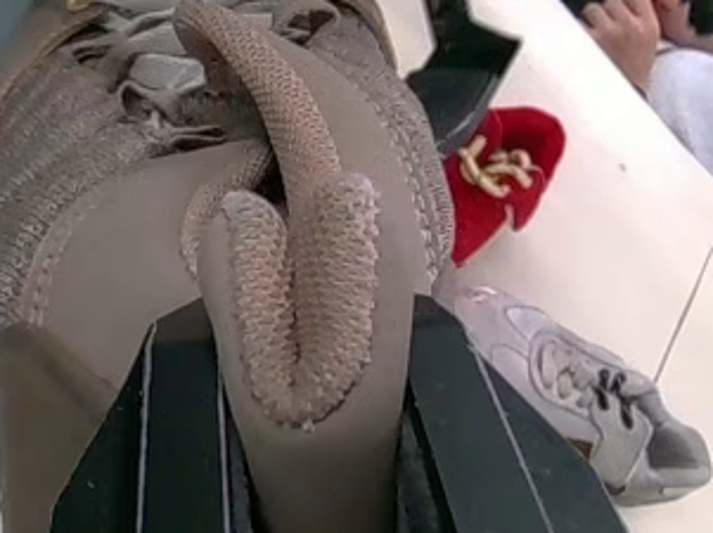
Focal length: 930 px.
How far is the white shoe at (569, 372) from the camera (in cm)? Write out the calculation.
Physical span ~ 13.8 cm
Endpoints: (493, 289), (681, 493)
Span in pixels = sqrt((681 - 493)**2 + (493 - 289)**2) = 277 px
Distance from the camera = focal length * physical span / span in pixels = 930 * 13.8 / 277 = 46.3 cm
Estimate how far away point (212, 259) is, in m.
0.080
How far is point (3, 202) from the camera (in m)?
0.134
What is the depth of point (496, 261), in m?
0.539
